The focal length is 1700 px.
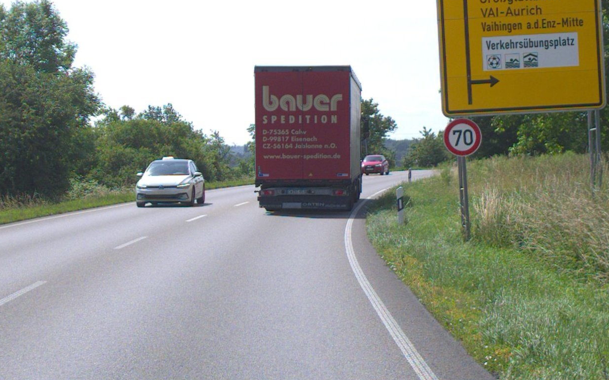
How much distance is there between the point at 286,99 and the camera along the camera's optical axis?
145 feet

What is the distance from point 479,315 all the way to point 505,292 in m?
1.50

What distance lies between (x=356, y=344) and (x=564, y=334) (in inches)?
72.6

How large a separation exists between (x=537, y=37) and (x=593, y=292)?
950cm

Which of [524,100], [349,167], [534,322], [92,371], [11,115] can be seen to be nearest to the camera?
[92,371]

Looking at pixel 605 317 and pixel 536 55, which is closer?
pixel 605 317

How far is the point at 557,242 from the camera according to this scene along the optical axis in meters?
23.4

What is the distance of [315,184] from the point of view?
167 feet

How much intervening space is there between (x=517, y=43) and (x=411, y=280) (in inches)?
258

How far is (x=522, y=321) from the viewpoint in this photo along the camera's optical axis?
1420 centimetres

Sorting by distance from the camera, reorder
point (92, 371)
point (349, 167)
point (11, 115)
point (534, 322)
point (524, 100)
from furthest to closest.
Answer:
point (11, 115), point (349, 167), point (524, 100), point (534, 322), point (92, 371)

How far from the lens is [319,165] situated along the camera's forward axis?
44.3 m

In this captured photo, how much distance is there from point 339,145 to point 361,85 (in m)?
1.69

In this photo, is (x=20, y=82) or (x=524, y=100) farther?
(x=20, y=82)

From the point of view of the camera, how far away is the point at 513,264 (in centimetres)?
2131

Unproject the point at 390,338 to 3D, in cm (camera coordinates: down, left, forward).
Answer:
(125, -73, 1446)

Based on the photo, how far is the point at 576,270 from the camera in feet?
63.9

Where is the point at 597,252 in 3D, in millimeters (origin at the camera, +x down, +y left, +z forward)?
(752, -3522, 20620)

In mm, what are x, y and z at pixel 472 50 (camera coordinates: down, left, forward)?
(-2156, -2598, 26509)

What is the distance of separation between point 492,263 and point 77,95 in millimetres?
40683

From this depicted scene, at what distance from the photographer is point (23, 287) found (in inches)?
770

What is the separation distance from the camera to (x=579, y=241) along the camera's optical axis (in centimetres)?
2116
